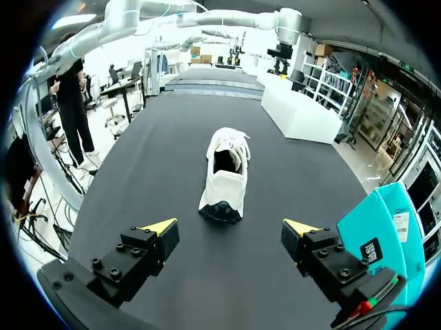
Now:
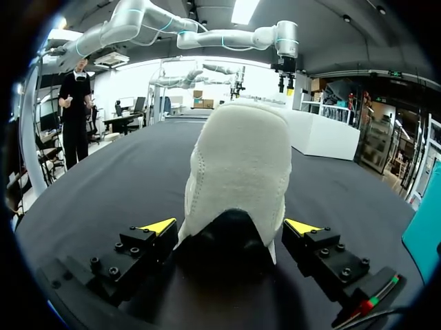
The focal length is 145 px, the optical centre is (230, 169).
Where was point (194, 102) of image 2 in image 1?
[192, 58]
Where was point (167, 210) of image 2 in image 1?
[193, 189]
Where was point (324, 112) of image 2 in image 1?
[326, 78]
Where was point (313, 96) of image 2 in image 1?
[316, 60]
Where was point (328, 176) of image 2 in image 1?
[298, 161]
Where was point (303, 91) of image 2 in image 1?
[307, 53]
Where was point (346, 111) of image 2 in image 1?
[348, 83]
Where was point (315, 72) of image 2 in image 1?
[322, 37]
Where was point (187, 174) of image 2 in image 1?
[199, 162]
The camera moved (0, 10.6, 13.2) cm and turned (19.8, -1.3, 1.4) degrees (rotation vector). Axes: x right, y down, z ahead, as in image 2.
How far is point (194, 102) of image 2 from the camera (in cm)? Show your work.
In image 1: (192, 58)
Lens distortion: too large to triangulate
Depth by eye ≈ 403.6 cm
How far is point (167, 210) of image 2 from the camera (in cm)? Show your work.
In image 1: (193, 189)
Lens distortion: too large to triangulate
Depth by eye ≈ 15.7 cm
